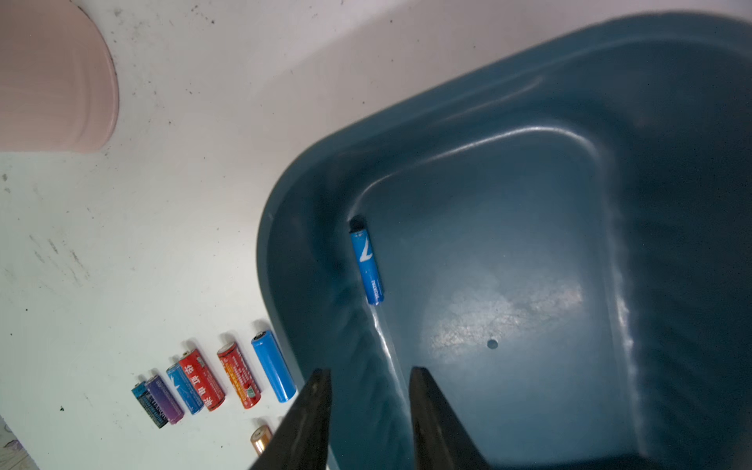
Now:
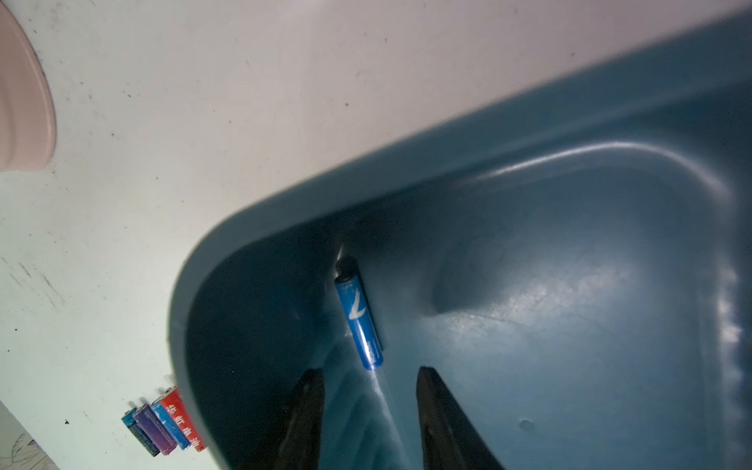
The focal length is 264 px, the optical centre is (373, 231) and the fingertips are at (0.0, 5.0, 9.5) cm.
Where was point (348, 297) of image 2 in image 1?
[360, 243]
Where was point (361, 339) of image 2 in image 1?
[368, 278]
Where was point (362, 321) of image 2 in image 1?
[369, 263]
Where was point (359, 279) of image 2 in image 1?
[367, 231]
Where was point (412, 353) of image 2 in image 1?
[406, 291]
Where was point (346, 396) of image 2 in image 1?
[354, 331]
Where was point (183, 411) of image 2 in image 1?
[200, 369]
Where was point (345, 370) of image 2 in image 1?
[354, 308]
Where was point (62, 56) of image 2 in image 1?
[136, 61]
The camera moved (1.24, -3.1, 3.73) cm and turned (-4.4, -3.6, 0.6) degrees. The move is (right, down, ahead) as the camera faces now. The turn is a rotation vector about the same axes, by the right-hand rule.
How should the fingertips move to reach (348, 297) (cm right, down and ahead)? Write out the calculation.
Same point in image 1: (360, 243)
Lens distortion: small
Corrected for the turn = (360, 243) rotated by (4.4, 3.6, -0.6) degrees = (377, 223)
Disparity in y = 223 - 297 = -74 px
Pixels from centre = 223 - 231 = -8 px
Depth = (focal length * move down - pixels from centre * move ahead) / disparity = (264 * (-3.1) - (-8) * 3.73) / (-74) = (-818.4 - (-29.84)) / (-74) = -788.56 / (-74) = 10.7 cm
Right of the camera ≈ -1.0 cm
Down from the camera ≈ 2.5 cm
From the fingertips = (right, down, depth) - fingertips = (-1.0, 2.5, 10.7) - (0.0, 5.0, 9.5) = (-1.0, -2.5, 1.2) cm
Would closing now pinch that exact spot? no
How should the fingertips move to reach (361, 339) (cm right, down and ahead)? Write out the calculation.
Same point in image 1: (368, 278)
Lens distortion: small
Corrected for the turn = (368, 278) rotated by (4.4, 3.6, -0.6) degrees = (385, 257)
Disparity in y = 257 - 339 = -82 px
Pixels from centre = 257 - 231 = 26 px
Depth = (focal length * move down - pixels from centre * move ahead) / disparity = (264 * (-3.1) - 26 * 3.73) / (-82) = (-818.4 - 96.98) / (-82) = -915.38 / (-82) = 11.2 cm
Right of the camera ≈ -0.5 cm
Down from the camera ≈ 4.3 cm
From the fingertips = (right, down, depth) - fingertips = (-0.5, 4.3, 11.2) - (0.0, 5.0, 9.5) = (-0.5, -0.7, 1.7) cm
Would closing now pinch that exact spot? no
